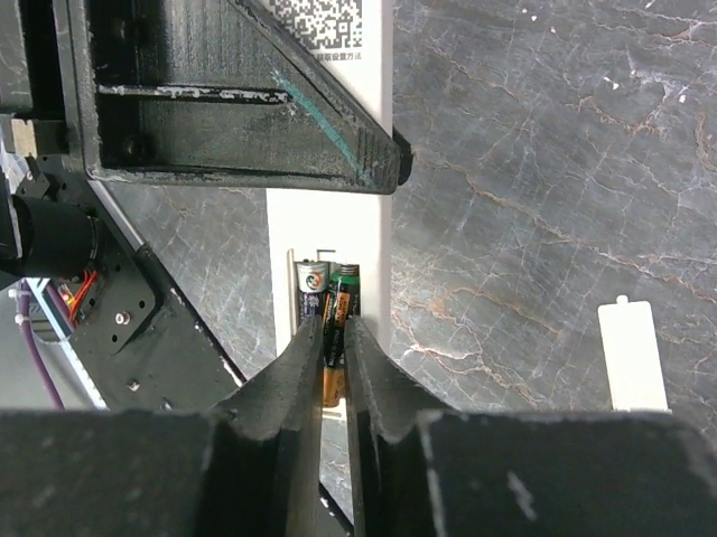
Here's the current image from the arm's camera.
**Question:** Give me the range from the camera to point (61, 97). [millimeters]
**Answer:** 126 millimeters.

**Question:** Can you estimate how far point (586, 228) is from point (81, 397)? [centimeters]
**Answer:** Roughly 40.4 centimeters.

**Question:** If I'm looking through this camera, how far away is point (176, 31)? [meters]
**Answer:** Close to 0.124 meters.

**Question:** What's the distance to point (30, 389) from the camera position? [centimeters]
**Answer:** Roughly 42.4 centimeters.

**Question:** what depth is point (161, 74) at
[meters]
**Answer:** It's 0.128 meters away.

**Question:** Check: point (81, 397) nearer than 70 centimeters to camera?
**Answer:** yes

